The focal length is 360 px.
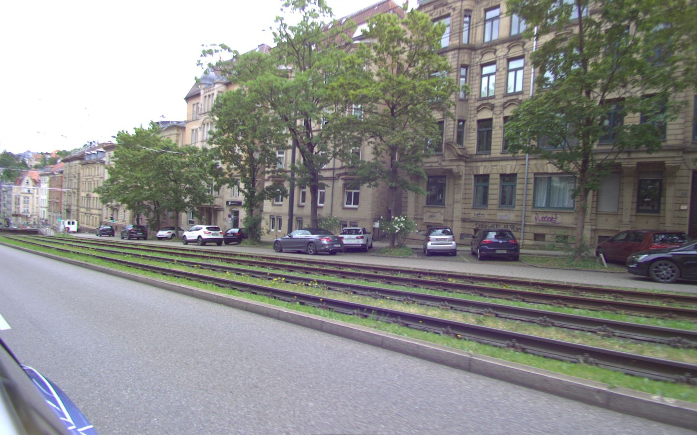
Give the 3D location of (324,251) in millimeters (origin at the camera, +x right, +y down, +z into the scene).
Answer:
(-920, 1708, 18236)

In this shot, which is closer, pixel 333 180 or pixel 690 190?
pixel 690 190

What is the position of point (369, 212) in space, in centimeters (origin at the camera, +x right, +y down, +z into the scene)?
(205, -25, 2842)

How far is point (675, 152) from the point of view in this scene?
16186mm

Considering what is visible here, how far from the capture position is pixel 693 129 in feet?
53.8

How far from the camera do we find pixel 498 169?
21936 mm

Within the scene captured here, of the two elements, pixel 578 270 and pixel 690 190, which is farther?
pixel 690 190

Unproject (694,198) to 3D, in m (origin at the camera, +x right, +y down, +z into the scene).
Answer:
(15.90, -0.79, 16.40)

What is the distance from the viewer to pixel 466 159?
23.0 meters

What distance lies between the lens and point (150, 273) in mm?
10960

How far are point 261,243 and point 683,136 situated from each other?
26.9 meters

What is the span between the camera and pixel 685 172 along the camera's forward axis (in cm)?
1649

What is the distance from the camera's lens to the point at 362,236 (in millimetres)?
21206

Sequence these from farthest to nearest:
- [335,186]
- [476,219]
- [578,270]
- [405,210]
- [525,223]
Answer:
[335,186]
[405,210]
[476,219]
[525,223]
[578,270]

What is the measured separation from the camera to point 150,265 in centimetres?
1319

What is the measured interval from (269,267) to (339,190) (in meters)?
18.9

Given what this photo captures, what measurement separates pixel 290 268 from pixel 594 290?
25.7 ft

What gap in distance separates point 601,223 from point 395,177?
11.2 m

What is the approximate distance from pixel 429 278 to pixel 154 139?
39620mm

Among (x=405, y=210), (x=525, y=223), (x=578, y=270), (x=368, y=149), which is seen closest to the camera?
(x=578, y=270)

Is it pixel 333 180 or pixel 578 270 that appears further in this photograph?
pixel 333 180

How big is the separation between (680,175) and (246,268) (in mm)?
19491

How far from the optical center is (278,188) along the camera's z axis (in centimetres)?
3014
